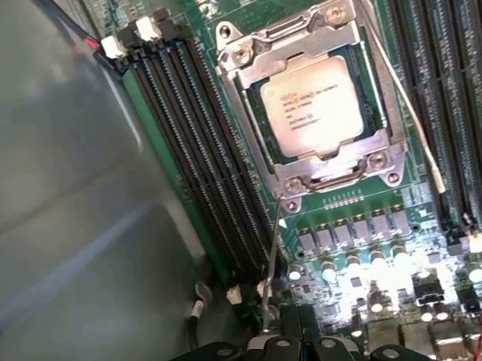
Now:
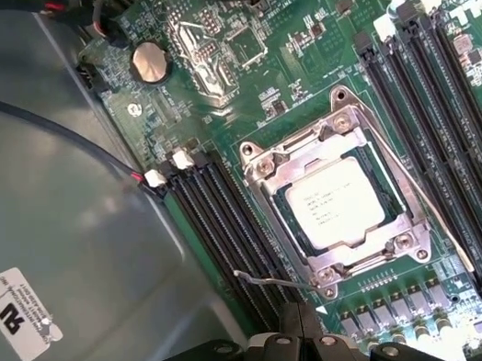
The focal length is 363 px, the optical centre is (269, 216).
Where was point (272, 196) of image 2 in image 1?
[246, 90]
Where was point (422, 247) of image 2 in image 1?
[395, 170]
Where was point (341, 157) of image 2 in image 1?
[328, 55]
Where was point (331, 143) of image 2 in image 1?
[320, 37]
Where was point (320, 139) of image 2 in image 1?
[309, 29]
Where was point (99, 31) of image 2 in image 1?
out of view
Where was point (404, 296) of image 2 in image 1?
[366, 218]
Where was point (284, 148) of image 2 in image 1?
[267, 34]
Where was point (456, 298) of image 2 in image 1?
[417, 227]
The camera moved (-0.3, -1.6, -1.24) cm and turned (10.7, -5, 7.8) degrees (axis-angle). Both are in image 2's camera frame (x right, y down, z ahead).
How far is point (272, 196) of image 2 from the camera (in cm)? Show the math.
Same point in image 1: (246, 90)
Lens distortion: small
With the camera's turn undone = (246, 90) rotated by (-10.7, 5, -7.8) degrees = (266, 164)
Parallax in y = 164 - 196 = -32 px
Pixels from centre = 164 - 216 = -52 px
Depth = (focal length · move down - pixels from centre · move ahead) / parallax = (363 · (-1.6) - (-52) · (-1.24)) / (-32) = (-580.8 - 64.48) / (-32) = -645.28 / (-32) = 20.2 cm
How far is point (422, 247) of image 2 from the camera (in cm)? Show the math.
Same point in image 1: (395, 170)
Lens distortion: small
With the camera's turn undone = (395, 170) rotated by (-10.7, 5, -7.8) degrees = (427, 218)
Parallax in y = 218 - 247 = -29 px
Pixels from centre = 218 - 216 = 2 px
Depth = (focal length · move down - pixels from centre · move ahead) / parallax = (363 · (-1.6) - 2 · (-1.24)) / (-29) = (-580.8 - (-2.48)) / (-29) = -578.32 / (-29) = 19.9 cm
